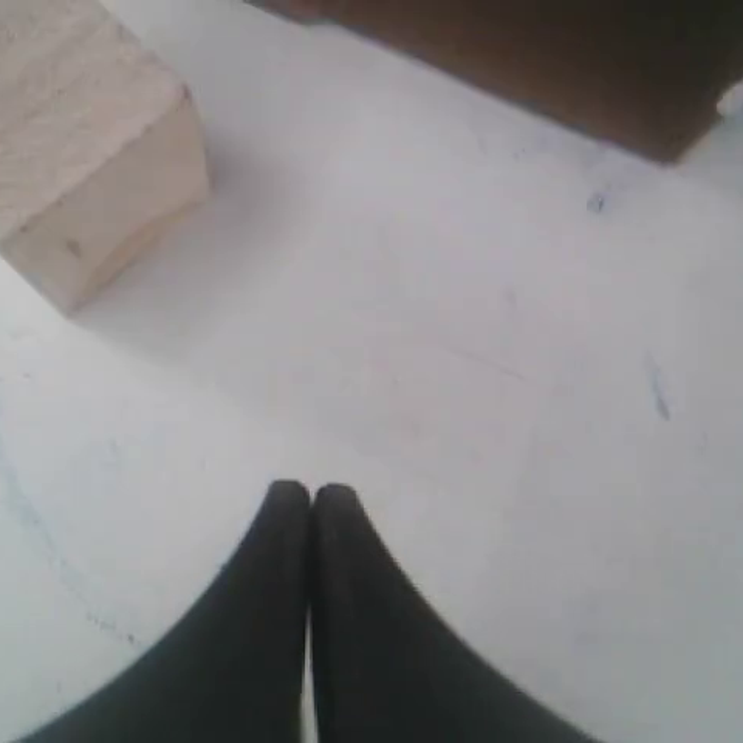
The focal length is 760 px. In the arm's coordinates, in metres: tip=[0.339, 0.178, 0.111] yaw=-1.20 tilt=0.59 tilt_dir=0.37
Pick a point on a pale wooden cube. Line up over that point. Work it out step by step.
Pale wooden cube: at (33, 112)
Going straight down, the gripper lands at: (299, 532)
Error right in the image ≈ -0.066 m
Error up in the image ≈ 0.097 m
Image right, in the arm's axes = (cos(yaw), sin(yaw)) = (cos(-1.20), sin(-1.20)) = (0.362, -0.932)
Image up, in the arm's axes = (-sin(yaw), cos(yaw)) = (0.932, 0.362)
Move = error right * image right + error up * image up = -0.066 * (0.362, -0.932) + 0.097 * (0.932, 0.362) = (0.067, 0.097) m
Goal = tip + move = (0.339, 0.178) + (0.067, 0.097) = (0.406, 0.275) m
Length of the move = sqrt(0.067^2 + 0.097^2) = 0.118 m
Lined up before the move (within 0.02 m)? 0.118 >= 0.02, so no
